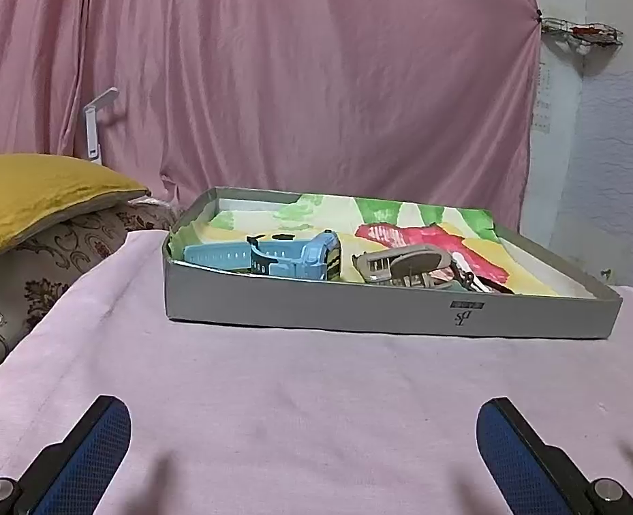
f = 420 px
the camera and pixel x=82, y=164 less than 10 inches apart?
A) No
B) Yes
A)
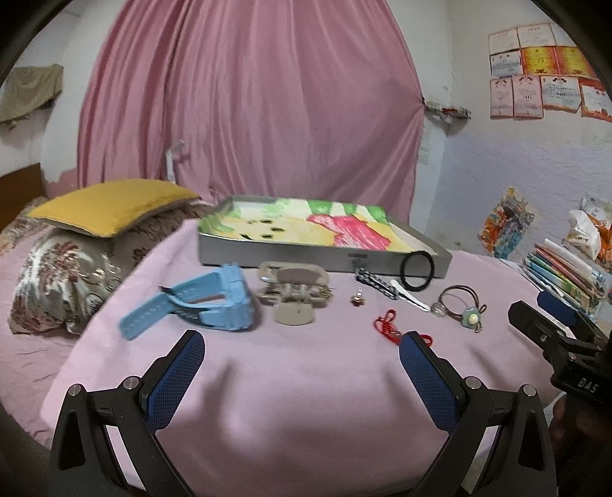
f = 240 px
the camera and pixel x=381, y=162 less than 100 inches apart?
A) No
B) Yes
B)
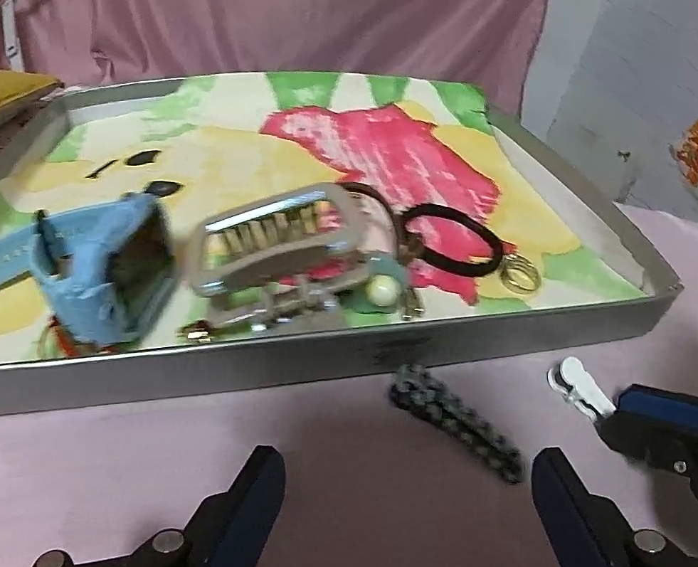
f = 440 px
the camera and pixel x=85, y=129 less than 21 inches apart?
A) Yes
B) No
A)
